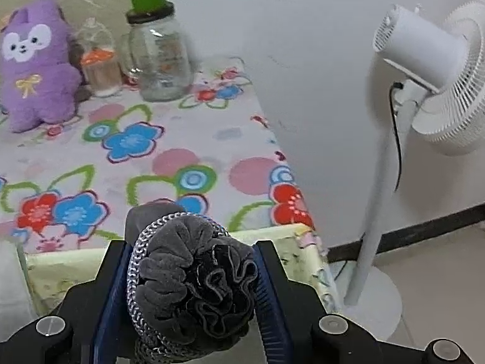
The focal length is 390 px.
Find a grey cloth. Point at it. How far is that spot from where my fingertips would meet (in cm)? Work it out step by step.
Where the fingertips would meet: pixel (193, 261), depth ≈ 12.9 cm
Grey cloth: pixel (194, 294), depth ≈ 9.5 cm
Ahead = object depth - fingertip depth = 9.5 - 12.9 = -3.4 cm
Right of the fingertips ≈ 0.0 cm
Down from the fingertips ≈ -0.1 cm
Distance = √(ahead² + right² + down²) = √((-3.4)² + 0.0² + (-0.1)²) = 3.4 cm
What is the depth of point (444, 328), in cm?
84.7
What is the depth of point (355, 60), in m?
0.707
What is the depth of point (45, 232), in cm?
38.4
